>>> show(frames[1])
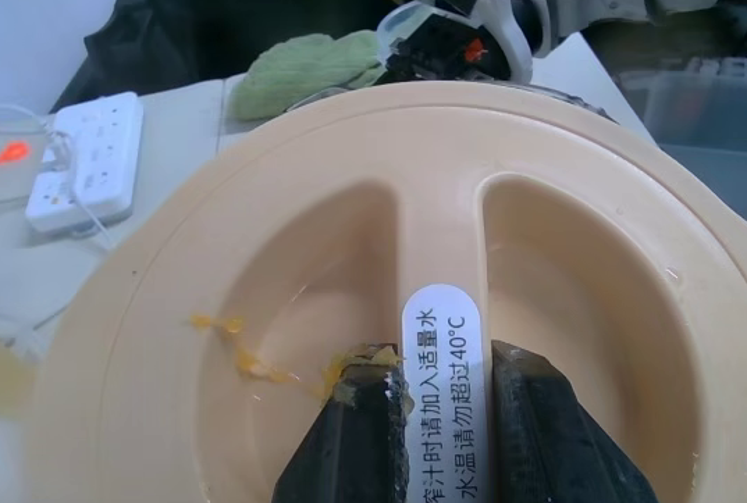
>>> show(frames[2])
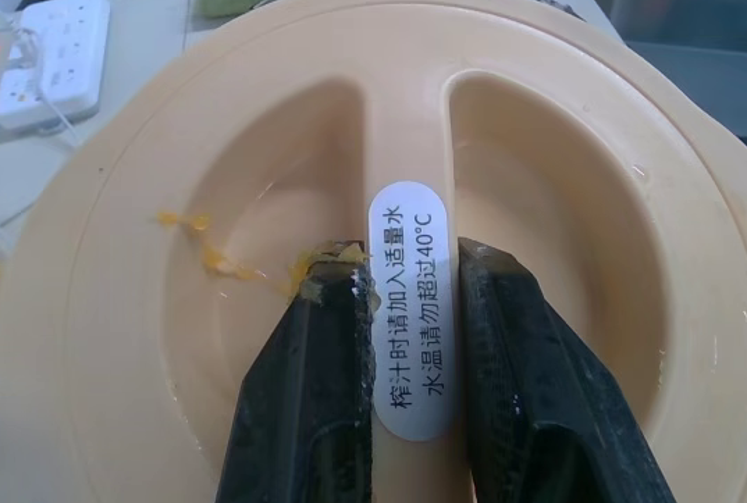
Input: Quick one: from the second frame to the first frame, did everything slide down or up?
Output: Down
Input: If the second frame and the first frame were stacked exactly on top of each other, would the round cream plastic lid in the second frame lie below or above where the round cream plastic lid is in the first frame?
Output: Above
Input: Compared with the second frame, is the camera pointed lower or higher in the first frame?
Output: Higher
